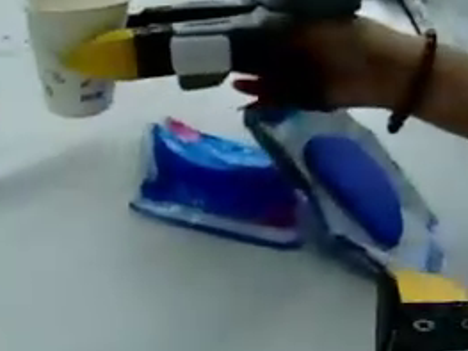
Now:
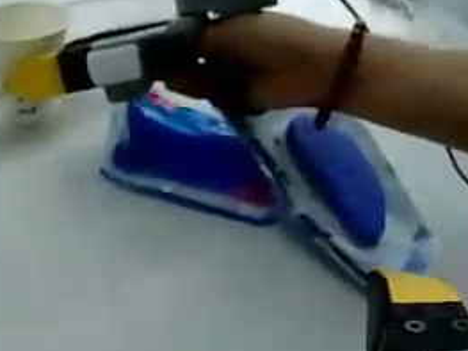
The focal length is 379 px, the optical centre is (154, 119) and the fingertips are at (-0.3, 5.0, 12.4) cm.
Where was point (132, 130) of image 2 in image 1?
[159, 166]
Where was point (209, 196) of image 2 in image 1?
[236, 224]
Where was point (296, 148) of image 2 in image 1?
[318, 171]
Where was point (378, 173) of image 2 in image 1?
[391, 180]
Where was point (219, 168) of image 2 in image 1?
[245, 195]
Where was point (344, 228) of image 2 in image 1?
[365, 232]
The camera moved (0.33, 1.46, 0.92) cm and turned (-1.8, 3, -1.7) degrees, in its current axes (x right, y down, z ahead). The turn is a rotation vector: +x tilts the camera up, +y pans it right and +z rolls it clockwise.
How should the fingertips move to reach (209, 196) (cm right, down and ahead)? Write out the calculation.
Same point in image 1: (236, 224)
Lens distortion: too large to triangulate
Depth by eye: about 25.9 cm
Right of the camera = (x - centre x) * depth / focal length = (209 - 154) * 25.9 / 379 = 3.8 cm
Down from the camera = (y - centre y) * depth / focal length = (196 - 119) * 25.9 / 379 = 5.3 cm
Offset = (right, down, depth) - fingertips = (3.8, 5.3, 25.9) - (-0.3, 5.0, 12.4) = (4.1, 0.3, 13.5) cm
Between the fingers? no
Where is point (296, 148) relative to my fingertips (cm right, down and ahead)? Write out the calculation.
Same point in image 1: (318, 171)
Lens distortion: too large to triangulate
Depth by eye: about 25.2 cm
Right of the camera: about 9.9 cm
Down from the camera: about 2.1 cm
Offset = (right, down, depth) - fingertips = (9.9, 2.1, 25.2) - (-0.3, 5.0, 12.4) = (10.2, -2.9, 12.8) cm
Between the fingers? no
